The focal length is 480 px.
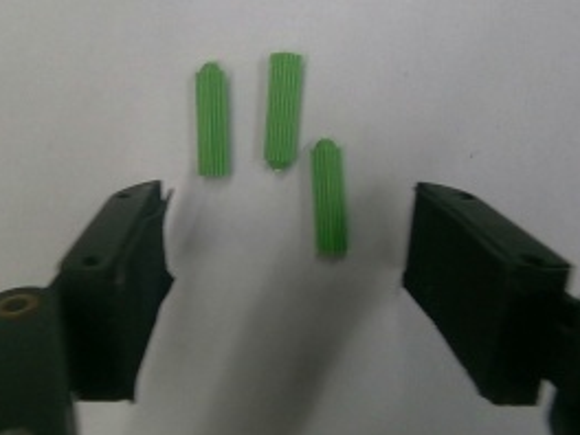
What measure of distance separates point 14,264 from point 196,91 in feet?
0.214

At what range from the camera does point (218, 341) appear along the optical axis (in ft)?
0.388

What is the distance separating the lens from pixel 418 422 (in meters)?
0.120

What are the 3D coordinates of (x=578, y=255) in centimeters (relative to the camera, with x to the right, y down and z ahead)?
(6.5, 0.9, 11.5)

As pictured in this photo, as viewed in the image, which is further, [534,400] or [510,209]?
[510,209]

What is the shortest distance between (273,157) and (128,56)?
0.140 ft

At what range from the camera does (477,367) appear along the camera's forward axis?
77mm

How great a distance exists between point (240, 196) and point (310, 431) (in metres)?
0.061

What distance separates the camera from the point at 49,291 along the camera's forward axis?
65 millimetres

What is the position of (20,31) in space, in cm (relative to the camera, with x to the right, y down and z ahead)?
(-6.6, -4.6, 11.0)

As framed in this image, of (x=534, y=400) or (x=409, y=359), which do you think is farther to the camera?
(x=409, y=359)

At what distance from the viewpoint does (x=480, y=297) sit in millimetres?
76

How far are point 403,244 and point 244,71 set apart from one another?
0.055 metres

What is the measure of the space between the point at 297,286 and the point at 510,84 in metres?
0.066

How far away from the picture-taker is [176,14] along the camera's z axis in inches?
4.31

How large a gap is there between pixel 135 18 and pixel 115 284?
73mm

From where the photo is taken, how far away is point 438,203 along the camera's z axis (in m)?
0.087

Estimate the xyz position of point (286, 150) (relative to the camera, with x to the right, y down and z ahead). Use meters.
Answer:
(-0.001, -0.016, 0.111)

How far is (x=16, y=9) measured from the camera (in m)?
0.109

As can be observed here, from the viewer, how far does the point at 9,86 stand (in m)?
0.112

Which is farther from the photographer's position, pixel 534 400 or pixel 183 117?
pixel 183 117
